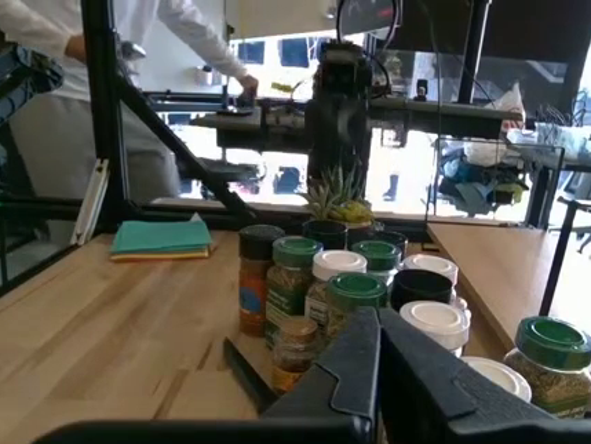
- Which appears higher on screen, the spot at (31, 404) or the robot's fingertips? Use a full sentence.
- The robot's fingertips are higher in the picture.
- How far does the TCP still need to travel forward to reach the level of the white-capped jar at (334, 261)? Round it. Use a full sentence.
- To be level with the white-capped jar at (334, 261), the gripper must still advance 24 centimetres.
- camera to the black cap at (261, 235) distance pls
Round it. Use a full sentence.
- The distance between the lens and the black cap at (261, 235) is 42 centimetres.
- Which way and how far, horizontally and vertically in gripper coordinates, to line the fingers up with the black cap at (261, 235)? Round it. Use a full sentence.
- The sideways and vertical offset from the gripper's axis to the black cap at (261, 235) is 8 centimetres left and 8 centimetres down.
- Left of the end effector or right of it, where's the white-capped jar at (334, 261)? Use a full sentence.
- To bring the tool in line with the white-capped jar at (334, 261), nudge it left.
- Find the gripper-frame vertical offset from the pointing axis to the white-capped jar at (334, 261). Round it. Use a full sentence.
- The TCP, moving up or down in the gripper frame to center on the white-capped jar at (334, 261), needs to go 8 centimetres down.
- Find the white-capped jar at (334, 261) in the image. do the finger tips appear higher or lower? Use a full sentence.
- The finger tips are lower in the image.
